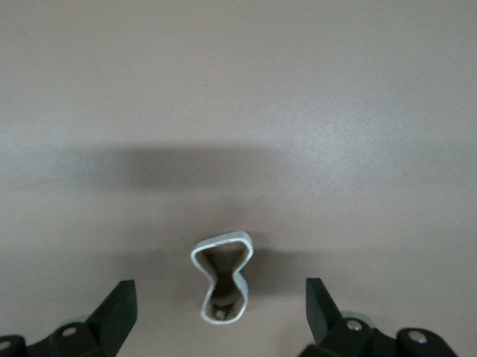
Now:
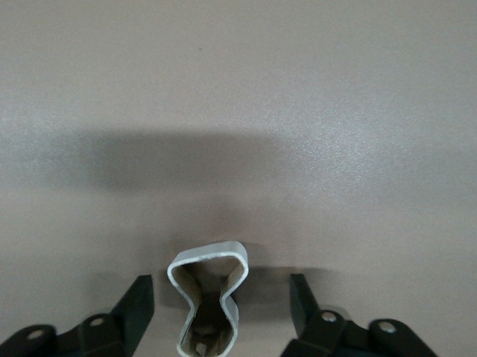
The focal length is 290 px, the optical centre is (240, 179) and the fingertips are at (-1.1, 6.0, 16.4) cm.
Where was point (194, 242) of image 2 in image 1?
[208, 233]
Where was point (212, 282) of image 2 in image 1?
[225, 261]
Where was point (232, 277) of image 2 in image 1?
[241, 257]
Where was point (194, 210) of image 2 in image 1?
[206, 208]
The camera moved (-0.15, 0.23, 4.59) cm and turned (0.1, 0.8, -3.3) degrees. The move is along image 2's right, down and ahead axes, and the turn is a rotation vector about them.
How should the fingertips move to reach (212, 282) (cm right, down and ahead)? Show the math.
In image 1: (225, 261)
Lens distortion: small
Corrected for the turn = (225, 261) rotated by (-0.1, -0.8, 3.3) degrees = (216, 261)
Disparity in y = 261 - 282 = -21 px
Pixels from centre = 261 - 179 = 82 px
Depth = (focal length * move down - pixels from centre * move ahead) / disparity = (290 * 0.23 - 82 * 4.59) / (-21) = (66.7 - 376.38) / (-21) = -309.68 / (-21) = 14.7 cm
Right of the camera = (x - centre x) * depth / focal length = (212 - 240) * 14.7 / 290 = -1.4 cm
Down from the camera = (y - centre y) * depth / focal length = (282 - 179) * 14.7 / 290 = 5.2 cm
From the fingertips = (right, down, depth) - fingertips = (-1.4, 5.2, 14.7) - (-1.1, 6.0, 16.4) = (-0.3, -0.8, -1.7) cm
Would closing now pinch that exact spot? yes
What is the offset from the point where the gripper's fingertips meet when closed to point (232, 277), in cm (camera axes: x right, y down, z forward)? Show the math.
In image 1: (241, 257)
Lens distortion: small
Corrected for the turn = (241, 257) rotated by (-0.1, -0.8, 3.3) degrees = (232, 257)
Disparity in y = 257 - 277 = -20 px
Pixels from centre = 257 - 179 = 78 px
Depth = (focal length * move down - pixels from centre * move ahead) / disparity = (290 * 0.23 - 78 * 4.59) / (-20) = (66.7 - 358.02) / (-20) = -291.32 / (-20) = 14.6 cm
Right of the camera = (x - centre x) * depth / focal length = (232 - 240) * 14.6 / 290 = -0.4 cm
Down from the camera = (y - centre y) * depth / focal length = (277 - 179) * 14.6 / 290 = 4.9 cm
From the fingertips = (right, down, depth) - fingertips = (-0.4, 4.9, 14.6) - (-1.1, 6.0, 16.4) = (0.7, -1.1, -1.8) cm
Would closing now pinch that exact spot? maybe
